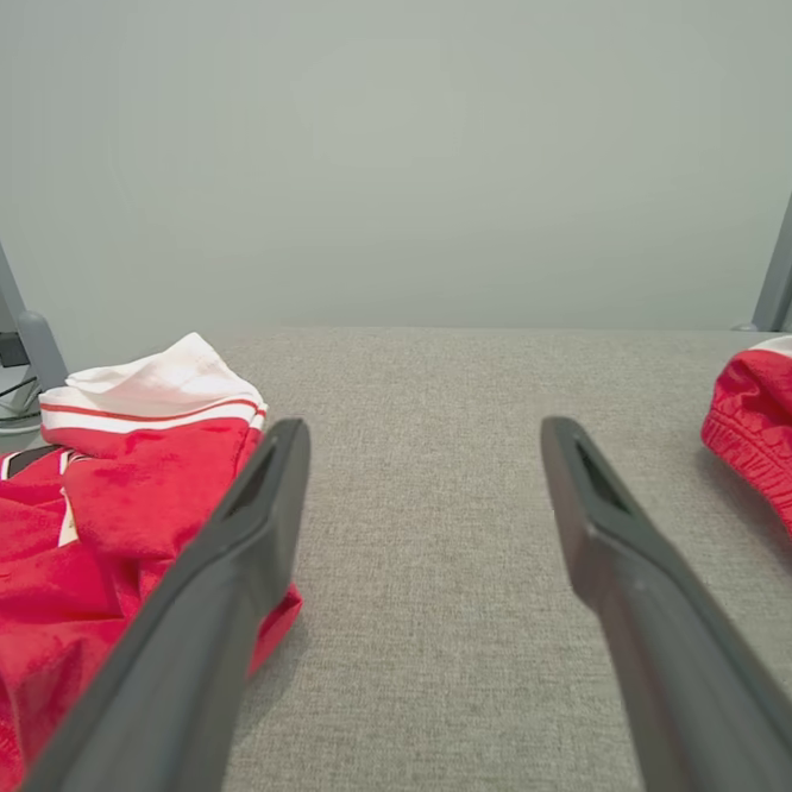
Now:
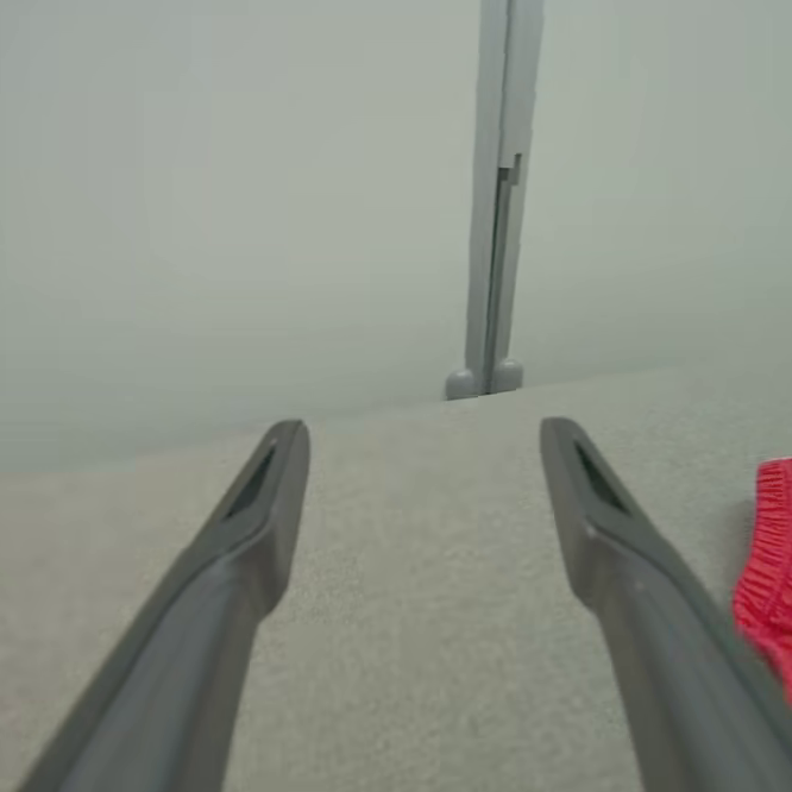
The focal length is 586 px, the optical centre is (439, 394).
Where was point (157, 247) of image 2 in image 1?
[498, 163]
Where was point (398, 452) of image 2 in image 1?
[729, 351]
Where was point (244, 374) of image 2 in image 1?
[541, 290]
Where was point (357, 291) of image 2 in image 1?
[664, 226]
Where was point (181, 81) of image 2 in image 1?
[554, 10]
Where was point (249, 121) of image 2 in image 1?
[604, 51]
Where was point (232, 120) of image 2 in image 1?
[589, 49]
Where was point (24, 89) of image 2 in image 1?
[426, 14]
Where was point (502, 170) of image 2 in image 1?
out of view
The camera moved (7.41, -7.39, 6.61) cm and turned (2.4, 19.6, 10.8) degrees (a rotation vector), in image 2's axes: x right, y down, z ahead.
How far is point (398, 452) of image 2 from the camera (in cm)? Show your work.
Same point in image 1: (729, 351)
Lens distortion: small
Without the rotation = (729, 351) rotated by (-2.4, -19.6, -10.8) degrees = (499, 348)
Disparity in y = 348 − 452 = -104 px
Pixels from centre = 348 − 394 = -46 px
Depth = (focal length × move down − pixels from centre × move ahead) / disparity = (586 × (-7.39) − (-46) × 6.61) / (-104) = (-4330.54 − (-304.06)) / (-104) = -4026.48 / (-104) = 38.7 cm
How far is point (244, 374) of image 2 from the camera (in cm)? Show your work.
Same point in image 1: (541, 290)
Lens distortion: small
Without the rotation = (541, 290) rotated by (-2.4, -19.6, -10.8) degrees = (321, 317)
Disparity in x = 321 − 244 = 77 px
Pixels from centre = 321 − 439 = -118 px
Depth = (focal length × move right − pixels from centre × move ahead) / disparity = (586 × 7.41 − (-118) × 6.61) / 77 = (4342.26 − (-779.98)) / 77 = 5122.24 / 77 = 66.5 cm
